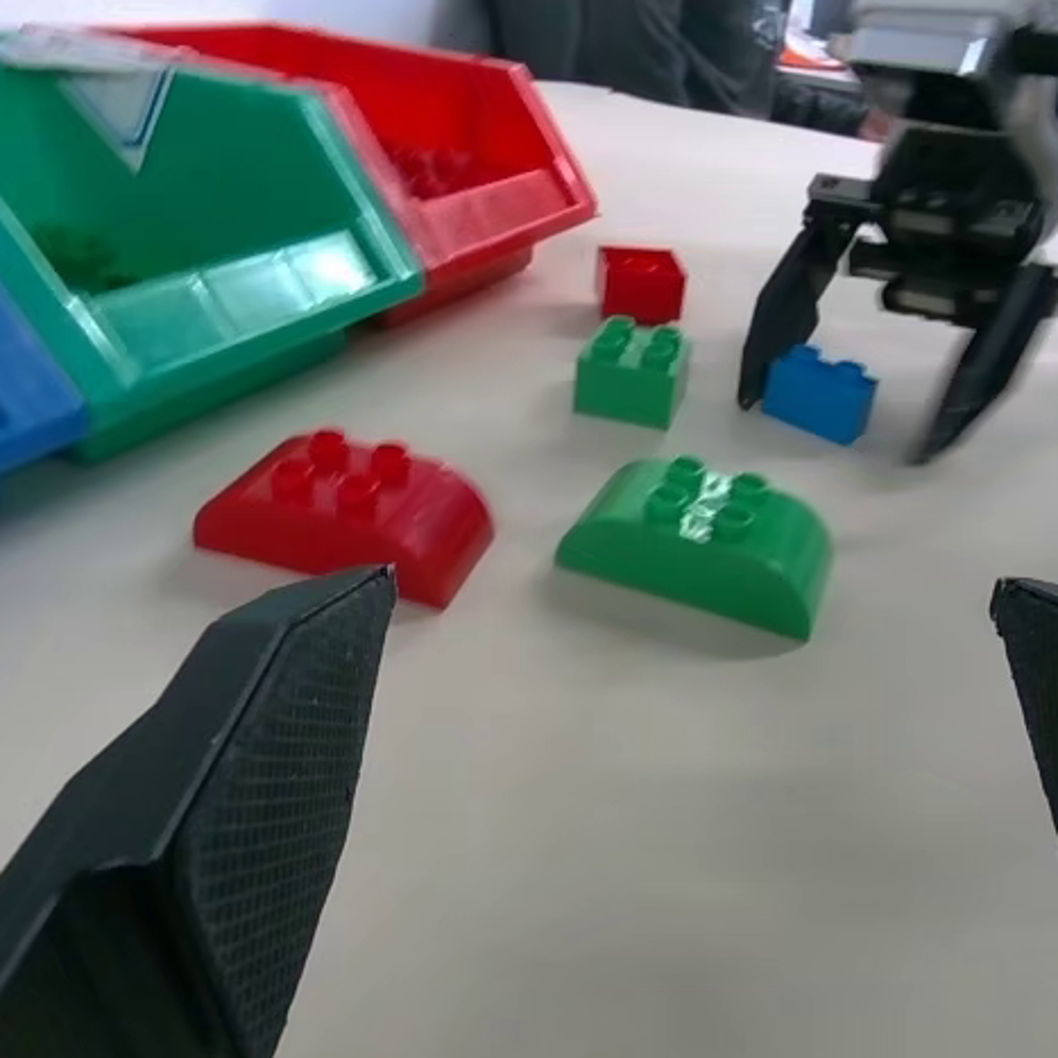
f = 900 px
Question: What's the small green block at (630, 374)'s width in centimetres?
Answer: Approx. 3.4 cm.

Question: please estimate depth for the red block at (325, 504)
Give it in centimetres.
Answer: Approx. 20.0 cm.

Question: Taking depth into account, what's the distance between the red block at (325, 504) and the green bin at (193, 277) in centimetres?
Answer: Approx. 8.3 cm.

